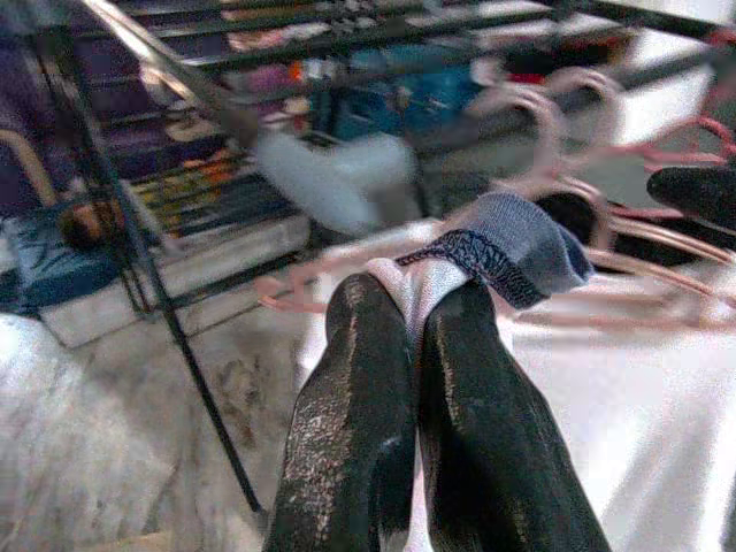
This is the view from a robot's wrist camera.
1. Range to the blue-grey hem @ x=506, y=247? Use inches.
around 3.3 in
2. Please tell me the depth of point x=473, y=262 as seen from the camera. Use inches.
around 3.2 in
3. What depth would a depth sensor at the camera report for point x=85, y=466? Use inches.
around 38.6 in
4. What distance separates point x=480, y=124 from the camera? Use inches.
around 9.7 in
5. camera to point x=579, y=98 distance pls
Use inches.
around 10.7 in
